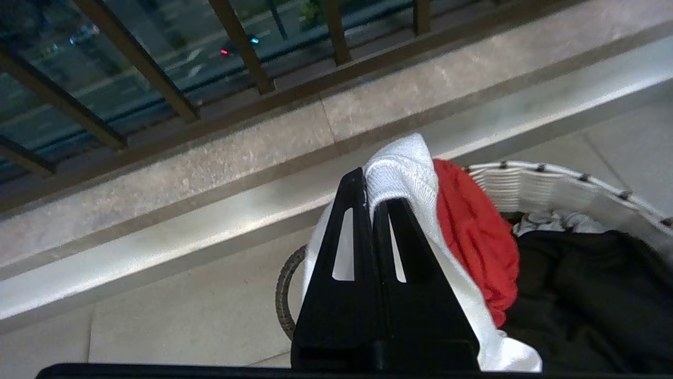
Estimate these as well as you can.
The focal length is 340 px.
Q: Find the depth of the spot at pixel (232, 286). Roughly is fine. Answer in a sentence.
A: The spot at pixel (232, 286) sits 77 cm from the camera.
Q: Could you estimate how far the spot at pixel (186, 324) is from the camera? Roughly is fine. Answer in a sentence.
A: From the viewpoint of this photo, the spot at pixel (186, 324) is 76 cm away.
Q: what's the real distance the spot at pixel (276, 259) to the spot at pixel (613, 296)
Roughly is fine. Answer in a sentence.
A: The spot at pixel (276, 259) and the spot at pixel (613, 296) are 61 cm apart.
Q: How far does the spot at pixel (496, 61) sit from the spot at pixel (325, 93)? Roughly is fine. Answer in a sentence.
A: The spot at pixel (325, 93) and the spot at pixel (496, 61) are 28 cm apart.
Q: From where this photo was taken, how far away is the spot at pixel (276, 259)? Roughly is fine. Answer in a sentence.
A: The camera sees the spot at pixel (276, 259) at a depth of 78 cm.
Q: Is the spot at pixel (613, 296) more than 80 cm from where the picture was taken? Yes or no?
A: no
